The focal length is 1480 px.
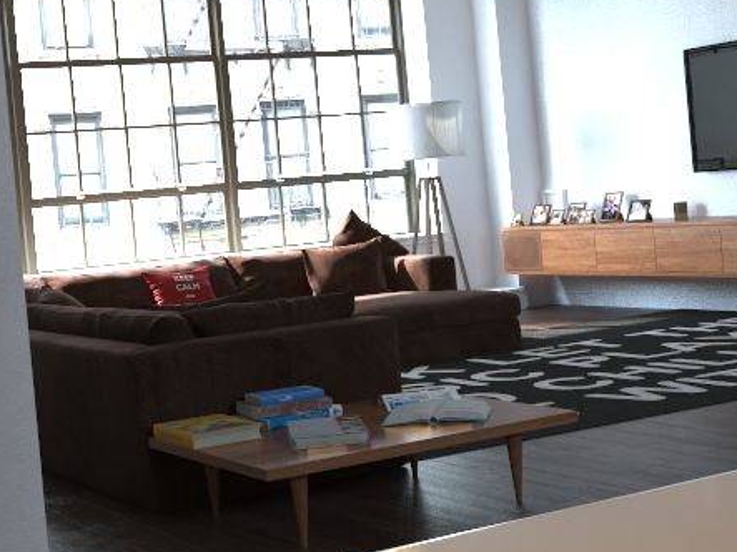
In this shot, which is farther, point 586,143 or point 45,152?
point 586,143

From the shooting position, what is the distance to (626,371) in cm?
735

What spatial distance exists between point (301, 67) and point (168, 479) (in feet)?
21.3

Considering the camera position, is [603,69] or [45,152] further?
[603,69]

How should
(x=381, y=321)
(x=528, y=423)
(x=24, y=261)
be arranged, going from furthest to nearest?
(x=24, y=261) → (x=381, y=321) → (x=528, y=423)

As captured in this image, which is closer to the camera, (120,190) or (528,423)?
(528,423)

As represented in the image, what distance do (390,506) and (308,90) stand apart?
6.62m

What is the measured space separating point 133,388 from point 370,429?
32.0 inches

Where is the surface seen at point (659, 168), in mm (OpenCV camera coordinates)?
(1995, -740, 10219)

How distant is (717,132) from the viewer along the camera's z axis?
378 inches

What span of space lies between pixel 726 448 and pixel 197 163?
5.99 meters

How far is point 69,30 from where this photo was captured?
33.1ft

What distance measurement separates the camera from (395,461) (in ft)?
17.6

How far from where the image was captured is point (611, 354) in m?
8.03

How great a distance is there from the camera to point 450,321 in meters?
8.41

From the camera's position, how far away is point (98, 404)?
5.13 metres

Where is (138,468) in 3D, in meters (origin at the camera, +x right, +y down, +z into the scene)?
(-0.77, 0.64, 4.93)

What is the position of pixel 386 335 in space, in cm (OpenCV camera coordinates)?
(6, 21, 535)

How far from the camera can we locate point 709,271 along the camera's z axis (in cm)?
928

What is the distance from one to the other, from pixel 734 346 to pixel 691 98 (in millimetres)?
2391

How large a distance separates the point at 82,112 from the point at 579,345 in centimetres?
385

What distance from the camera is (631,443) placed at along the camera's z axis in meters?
5.52

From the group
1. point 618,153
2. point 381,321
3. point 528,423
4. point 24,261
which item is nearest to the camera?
point 528,423
